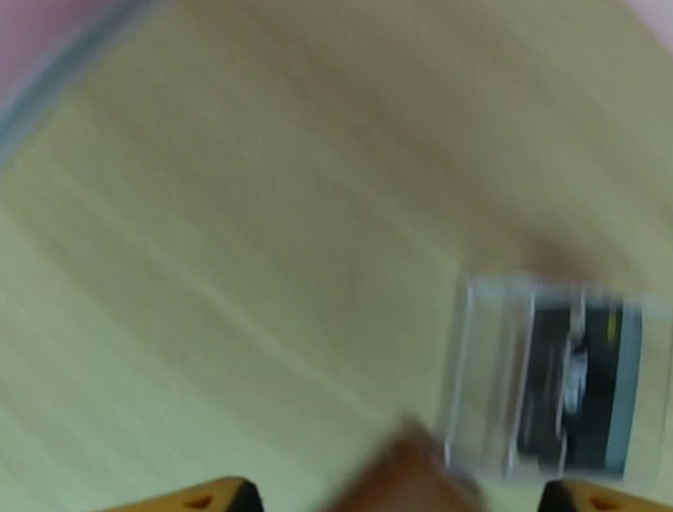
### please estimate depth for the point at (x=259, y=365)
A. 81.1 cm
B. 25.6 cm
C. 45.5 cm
B.

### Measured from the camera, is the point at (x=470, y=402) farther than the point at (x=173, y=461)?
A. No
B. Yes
B.

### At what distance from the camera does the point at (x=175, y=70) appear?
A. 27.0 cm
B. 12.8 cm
A.

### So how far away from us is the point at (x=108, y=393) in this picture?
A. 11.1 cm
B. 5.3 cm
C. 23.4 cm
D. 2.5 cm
C.

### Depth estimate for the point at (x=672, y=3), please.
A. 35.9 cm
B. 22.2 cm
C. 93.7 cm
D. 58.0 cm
A.

